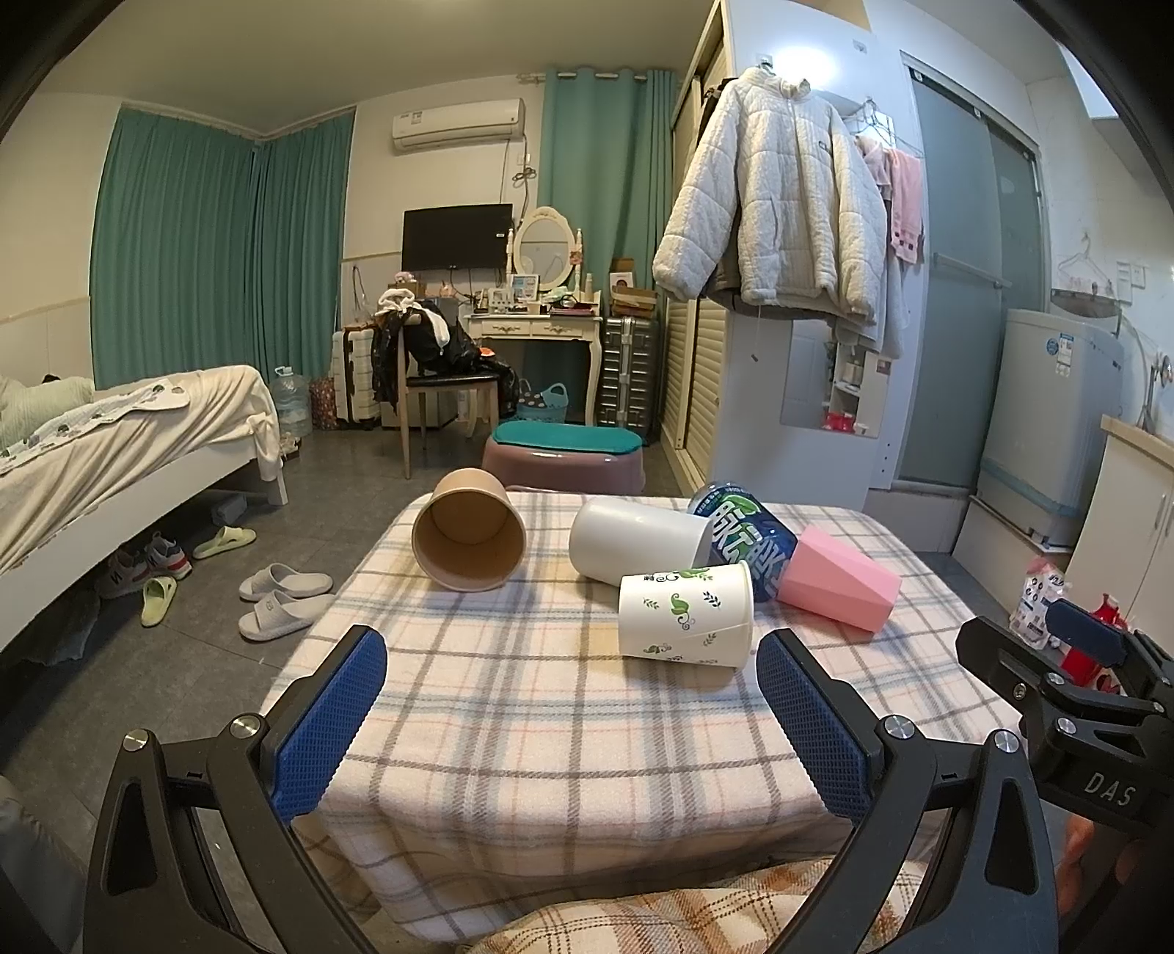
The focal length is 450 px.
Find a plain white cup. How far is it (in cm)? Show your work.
Location: (639, 541)
Opposite edges: (570, 531), (709, 562)
Size in pixels = sqrt((709 - 570)**2 + (562 - 531)**2) = 142 px
Actual size ~ 11.2 cm
Distance = focal length * actual size / size in pixels = 450 * 11.2 / 142 = 35.5 cm
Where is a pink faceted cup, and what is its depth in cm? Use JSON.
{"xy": [841, 580], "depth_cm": 29.6}
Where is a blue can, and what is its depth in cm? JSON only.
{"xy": [745, 540], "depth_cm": 33.7}
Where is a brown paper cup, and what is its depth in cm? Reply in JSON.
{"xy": [470, 540], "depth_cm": 41.3}
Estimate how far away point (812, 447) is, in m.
1.30
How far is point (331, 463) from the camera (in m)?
2.09
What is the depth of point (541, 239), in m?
2.40
